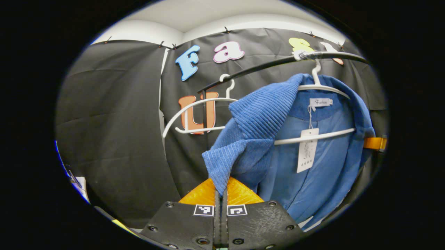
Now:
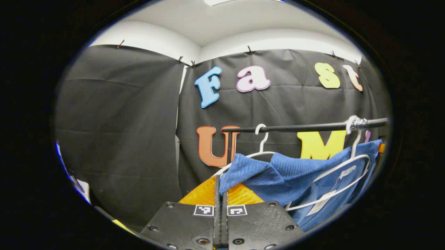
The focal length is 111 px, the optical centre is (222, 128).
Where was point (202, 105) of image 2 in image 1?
[182, 79]
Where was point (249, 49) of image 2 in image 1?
[225, 29]
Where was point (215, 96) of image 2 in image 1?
[194, 69]
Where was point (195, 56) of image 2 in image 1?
[177, 40]
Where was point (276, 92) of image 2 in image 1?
[250, 60]
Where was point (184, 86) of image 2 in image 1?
[165, 65]
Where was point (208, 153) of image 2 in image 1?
[190, 122]
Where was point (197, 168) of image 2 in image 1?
[182, 139]
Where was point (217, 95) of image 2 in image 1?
[195, 68]
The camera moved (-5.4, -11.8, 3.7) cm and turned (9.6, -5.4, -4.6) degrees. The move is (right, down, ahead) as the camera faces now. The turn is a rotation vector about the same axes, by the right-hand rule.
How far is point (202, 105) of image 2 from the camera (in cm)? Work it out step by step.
In image 1: (182, 79)
Lens distortion: too large to triangulate
Depth ≈ 75.4 cm
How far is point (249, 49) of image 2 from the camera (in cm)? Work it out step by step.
In image 1: (225, 29)
Lens distortion: too large to triangulate
Depth ≈ 67.8 cm
